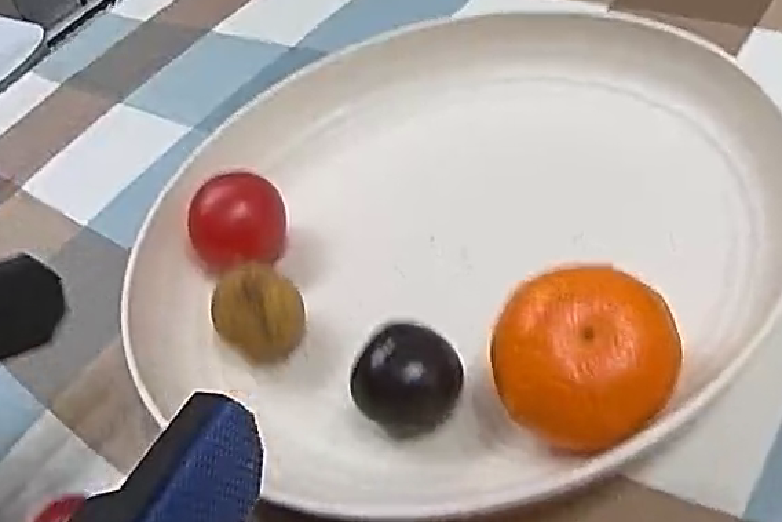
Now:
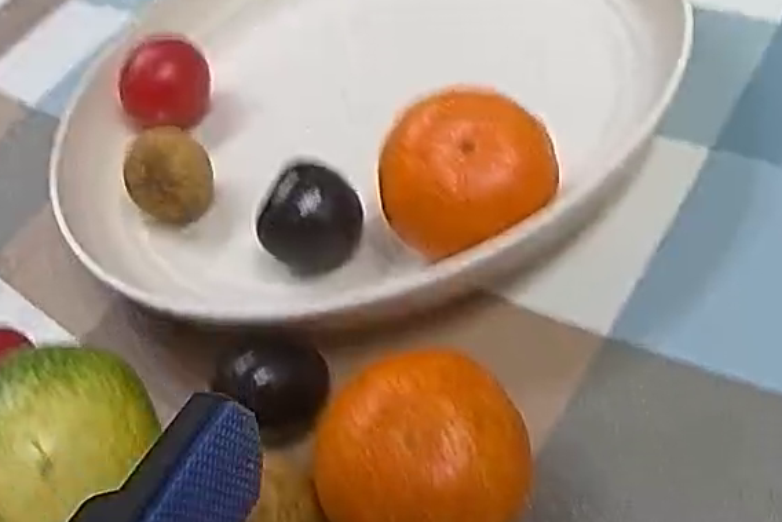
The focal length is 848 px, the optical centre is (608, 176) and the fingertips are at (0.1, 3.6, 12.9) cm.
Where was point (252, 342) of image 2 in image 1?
out of view
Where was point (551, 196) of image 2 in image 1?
[675, 377]
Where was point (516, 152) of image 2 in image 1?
[638, 334]
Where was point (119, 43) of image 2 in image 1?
[180, 166]
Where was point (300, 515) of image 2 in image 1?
out of view
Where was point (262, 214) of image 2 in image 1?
[355, 371]
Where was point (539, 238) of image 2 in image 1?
[675, 430]
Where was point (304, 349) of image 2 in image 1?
out of view
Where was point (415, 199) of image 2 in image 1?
[535, 390]
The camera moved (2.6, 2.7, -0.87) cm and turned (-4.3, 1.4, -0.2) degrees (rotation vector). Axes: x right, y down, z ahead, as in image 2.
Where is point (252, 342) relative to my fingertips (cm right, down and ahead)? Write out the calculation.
Same point in image 1: out of view, so can't triangulate
Estimated depth ≈ 17.6 cm
Right of the camera ≈ -8.0 cm
Down from the camera ≈ 3.7 cm
Offset = (right, down, depth) - fingertips = (-8.0, 3.7, 17.6) - (0.1, 3.6, 12.9) = (-8.1, 0.1, 4.7) cm
Between the fingers? no
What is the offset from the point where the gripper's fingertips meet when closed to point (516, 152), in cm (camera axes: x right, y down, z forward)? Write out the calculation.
Same point in image 1: (638, 334)
Lens distortion: small
Without the rotation = (638, 334) rotated by (4.3, -1.4, 0.2) degrees = (617, 269)
Disparity in y = 269 - 152 = 117 px
Pixels from centre = 269 - 176 = 93 px
Depth = (focal length × move down - pixels from centre × move ahead) / disparity = (848 × 2.7 - 93 × (-0.87)) / 117 = (2289.6 - (-80.91)) / 117 = 2370.51 / 117 = 20.3 cm
Right of the camera = (x - centre x) × depth / focal length = (516 - 608) × 20.3 / 848 = -2.2 cm
Down from the camera = (y - centre y) × depth / focal length = (152 - 176) × 20.3 / 848 = -0.6 cm
Offset = (right, down, depth) - fingertips = (-2.2, -0.6, 20.3) - (0.1, 3.6, 12.9) = (-2.3, -4.2, 7.4) cm
Between the fingers? no
